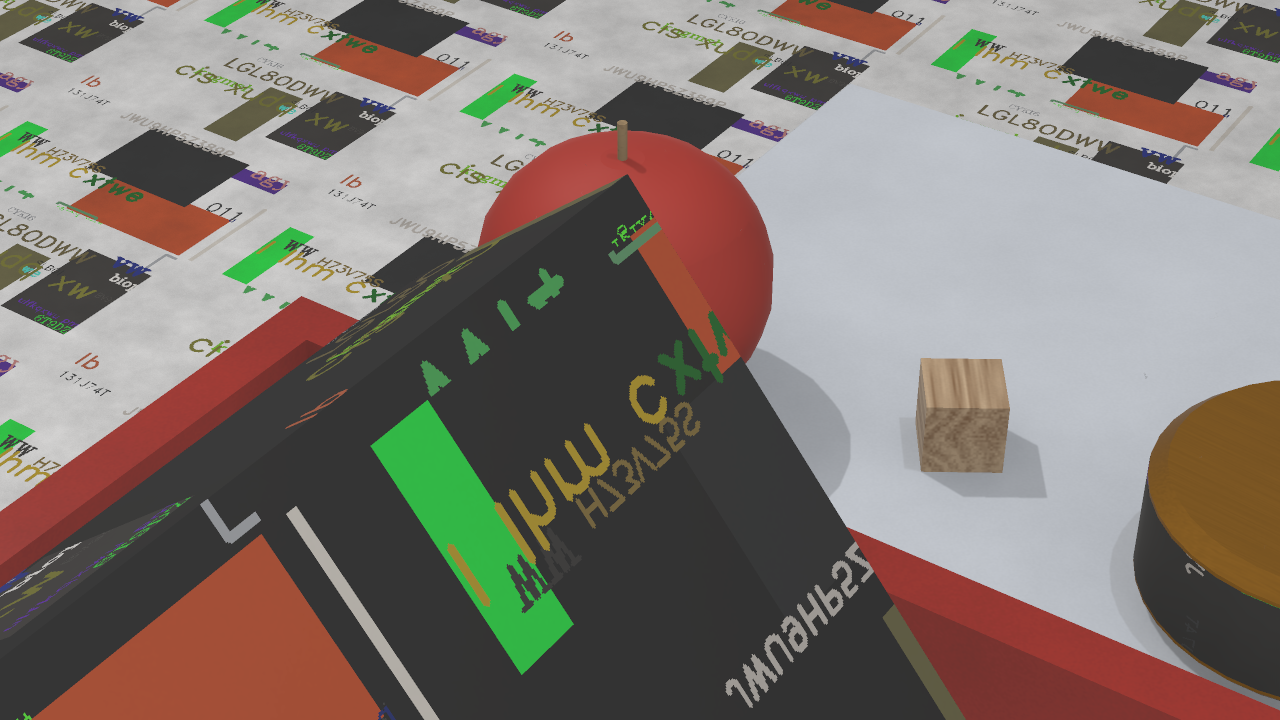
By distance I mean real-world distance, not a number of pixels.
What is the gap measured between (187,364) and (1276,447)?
54.13 inches

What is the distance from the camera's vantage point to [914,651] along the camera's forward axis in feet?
1.095

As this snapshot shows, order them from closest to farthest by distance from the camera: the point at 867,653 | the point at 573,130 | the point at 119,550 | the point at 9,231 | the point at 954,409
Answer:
the point at 119,550, the point at 867,653, the point at 954,409, the point at 9,231, the point at 573,130

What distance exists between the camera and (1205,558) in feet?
1.623

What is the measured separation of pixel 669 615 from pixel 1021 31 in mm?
2002

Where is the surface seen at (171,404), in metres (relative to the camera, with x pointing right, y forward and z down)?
(-0.098, 0.471, 0.009)

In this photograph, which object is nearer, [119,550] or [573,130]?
[119,550]

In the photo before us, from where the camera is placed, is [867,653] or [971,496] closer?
[867,653]

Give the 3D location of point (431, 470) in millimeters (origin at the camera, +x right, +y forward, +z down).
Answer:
(-26, 285, 14)

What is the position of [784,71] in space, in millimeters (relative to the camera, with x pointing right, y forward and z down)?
(140, 2175, -280)

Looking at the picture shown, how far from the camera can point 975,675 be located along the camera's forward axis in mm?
421

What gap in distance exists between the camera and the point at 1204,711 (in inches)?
15.66

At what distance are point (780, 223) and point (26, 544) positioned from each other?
288 mm

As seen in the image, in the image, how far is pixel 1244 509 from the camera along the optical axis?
503 mm

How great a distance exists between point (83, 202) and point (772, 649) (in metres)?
1.762

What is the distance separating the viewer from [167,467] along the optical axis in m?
0.316

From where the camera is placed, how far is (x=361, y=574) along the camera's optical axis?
0.274 meters

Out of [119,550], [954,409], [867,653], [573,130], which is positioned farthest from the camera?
[573,130]

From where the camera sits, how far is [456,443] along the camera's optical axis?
0.947ft

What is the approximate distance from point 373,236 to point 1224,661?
1.499 m

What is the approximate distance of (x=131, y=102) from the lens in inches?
83.98

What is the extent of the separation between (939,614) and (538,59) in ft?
5.963
